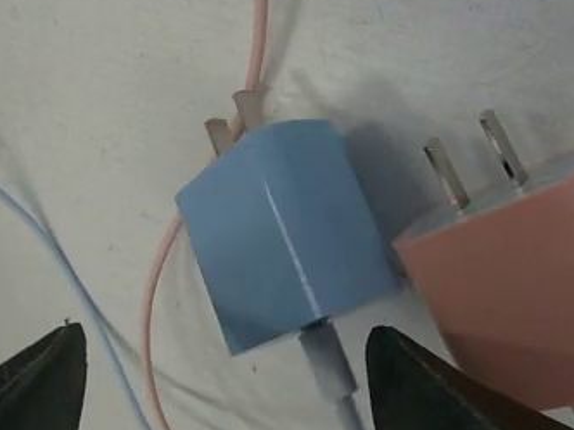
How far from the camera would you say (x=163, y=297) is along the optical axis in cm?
21.8

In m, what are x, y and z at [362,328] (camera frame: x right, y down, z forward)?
(0.020, 0.031, 0.183)

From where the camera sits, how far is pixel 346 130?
0.541 ft

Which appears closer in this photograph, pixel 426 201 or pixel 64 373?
pixel 64 373

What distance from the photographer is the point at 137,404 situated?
0.244 meters

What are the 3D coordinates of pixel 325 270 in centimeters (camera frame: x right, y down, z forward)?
(0.8, 1.2, 14.8)

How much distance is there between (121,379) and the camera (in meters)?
0.241

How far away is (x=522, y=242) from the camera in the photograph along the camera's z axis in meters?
0.124

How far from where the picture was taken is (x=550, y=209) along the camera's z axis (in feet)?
0.393

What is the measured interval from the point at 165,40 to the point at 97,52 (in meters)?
0.026

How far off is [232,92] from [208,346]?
8.3cm

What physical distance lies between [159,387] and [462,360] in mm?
131

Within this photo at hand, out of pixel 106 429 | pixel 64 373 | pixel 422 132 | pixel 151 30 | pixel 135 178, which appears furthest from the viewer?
pixel 106 429

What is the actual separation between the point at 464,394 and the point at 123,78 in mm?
132

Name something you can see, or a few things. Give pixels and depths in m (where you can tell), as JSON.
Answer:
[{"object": "pink charger", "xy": [547, 285], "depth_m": 0.125}, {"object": "light-blue cable", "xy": [11, 199]}, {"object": "blue charger", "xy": [279, 240], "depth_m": 0.150}]

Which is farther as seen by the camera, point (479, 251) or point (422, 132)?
point (422, 132)

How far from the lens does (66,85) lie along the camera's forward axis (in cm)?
20.6

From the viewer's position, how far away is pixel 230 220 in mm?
155
